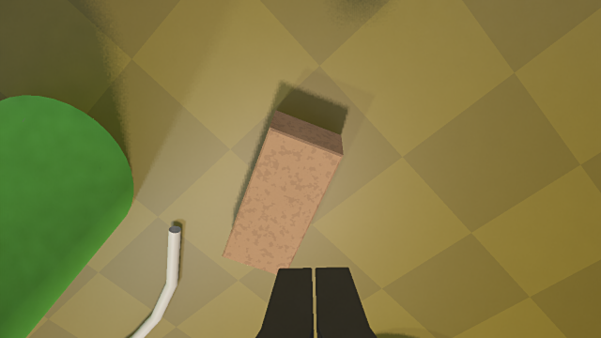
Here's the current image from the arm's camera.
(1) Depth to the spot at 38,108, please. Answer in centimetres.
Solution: approx. 16.6 centimeters
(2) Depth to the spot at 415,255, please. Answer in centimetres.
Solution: approx. 20.6 centimeters
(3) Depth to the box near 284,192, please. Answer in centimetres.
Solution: approx. 16.6 centimeters
